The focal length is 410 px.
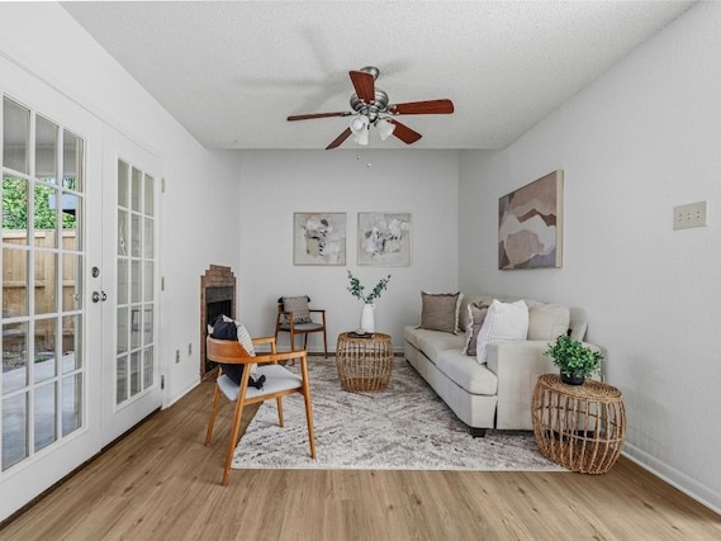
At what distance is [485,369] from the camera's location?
275cm

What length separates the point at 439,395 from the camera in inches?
139

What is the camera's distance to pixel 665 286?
7.28ft

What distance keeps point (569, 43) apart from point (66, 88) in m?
2.73

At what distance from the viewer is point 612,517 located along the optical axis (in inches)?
73.6

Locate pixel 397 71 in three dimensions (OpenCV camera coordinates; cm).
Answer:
(24, -129, 264)

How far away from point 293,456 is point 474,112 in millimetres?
2872

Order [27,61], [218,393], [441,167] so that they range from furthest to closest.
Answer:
1. [441,167]
2. [218,393]
3. [27,61]

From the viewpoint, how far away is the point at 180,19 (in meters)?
2.05

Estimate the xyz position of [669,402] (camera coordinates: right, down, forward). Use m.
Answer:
(1.63, 0.69, 2.19)

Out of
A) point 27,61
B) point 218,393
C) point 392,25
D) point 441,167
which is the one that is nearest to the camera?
point 27,61

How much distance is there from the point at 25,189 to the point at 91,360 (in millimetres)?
1013

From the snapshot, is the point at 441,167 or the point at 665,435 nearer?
the point at 665,435

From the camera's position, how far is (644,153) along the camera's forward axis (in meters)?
2.39

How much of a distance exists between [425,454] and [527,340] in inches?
44.4

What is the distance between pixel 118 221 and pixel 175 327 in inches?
45.8

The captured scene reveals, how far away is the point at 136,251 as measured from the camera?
9.24 ft

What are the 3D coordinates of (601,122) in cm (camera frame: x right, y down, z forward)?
(161, -99, 277)

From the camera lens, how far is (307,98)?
3.00 metres

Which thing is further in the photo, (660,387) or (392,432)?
(392,432)

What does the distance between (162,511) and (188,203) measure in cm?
266

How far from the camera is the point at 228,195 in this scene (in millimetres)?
5083

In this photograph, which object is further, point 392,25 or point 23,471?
point 392,25
